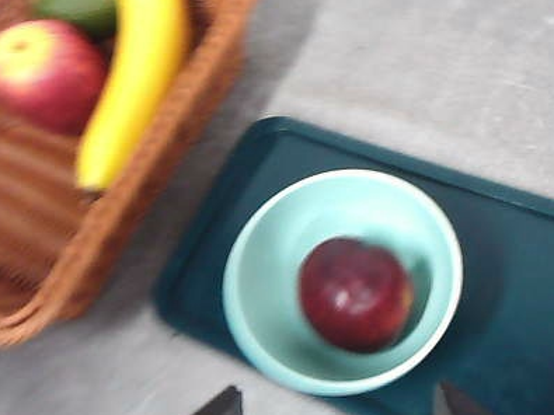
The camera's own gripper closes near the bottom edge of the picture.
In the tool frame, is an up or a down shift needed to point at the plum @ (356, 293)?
down
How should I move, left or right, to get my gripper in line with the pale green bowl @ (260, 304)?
left
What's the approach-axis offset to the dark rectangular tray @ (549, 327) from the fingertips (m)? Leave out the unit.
0.201
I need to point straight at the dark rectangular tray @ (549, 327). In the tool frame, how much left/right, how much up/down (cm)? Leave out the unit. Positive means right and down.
[11.5, 9.0]
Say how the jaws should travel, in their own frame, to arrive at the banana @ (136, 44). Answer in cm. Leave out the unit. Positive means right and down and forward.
[-12.7, -5.0, 32.4]
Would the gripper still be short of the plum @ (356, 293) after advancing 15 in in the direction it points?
No
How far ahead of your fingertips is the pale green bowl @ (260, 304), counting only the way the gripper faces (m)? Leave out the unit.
0.205
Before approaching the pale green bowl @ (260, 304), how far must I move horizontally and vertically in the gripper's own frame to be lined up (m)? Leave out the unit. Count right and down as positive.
[-0.041, 0.078]
